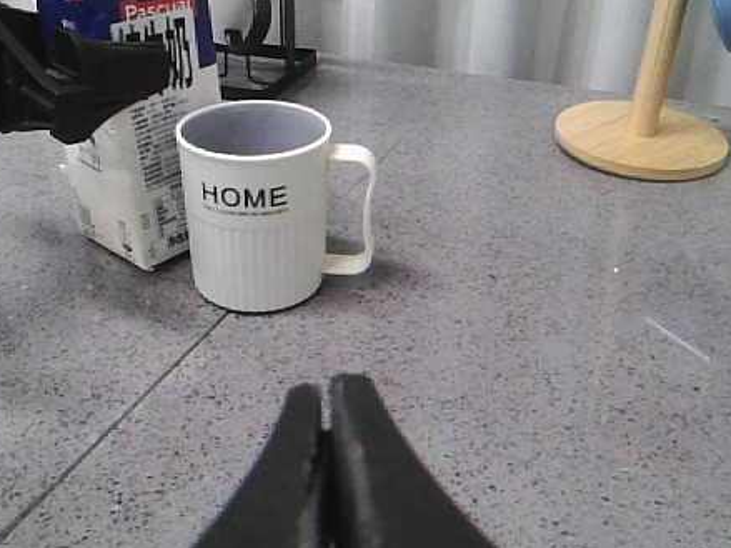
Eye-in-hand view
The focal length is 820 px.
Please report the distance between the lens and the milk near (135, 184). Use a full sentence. The milk near (135, 184) has a depth from the camera of 44.9 cm.
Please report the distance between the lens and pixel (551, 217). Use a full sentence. Pixel (551, 217) has a depth from the camera of 55.8 cm.
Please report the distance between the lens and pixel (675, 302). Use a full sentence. Pixel (675, 302) has a depth from the camera of 47.7 cm.
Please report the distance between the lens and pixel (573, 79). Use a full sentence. Pixel (573, 79) has a depth from the camera of 81.6 cm.
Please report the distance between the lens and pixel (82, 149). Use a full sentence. Pixel (82, 149) has a depth from the camera of 45.6 cm.
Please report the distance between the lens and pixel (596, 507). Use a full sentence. Pixel (596, 507) has a depth from the camera of 34.8 cm.
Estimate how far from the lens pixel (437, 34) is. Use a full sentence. The camera is separated from pixel (437, 34) by 84.5 cm.
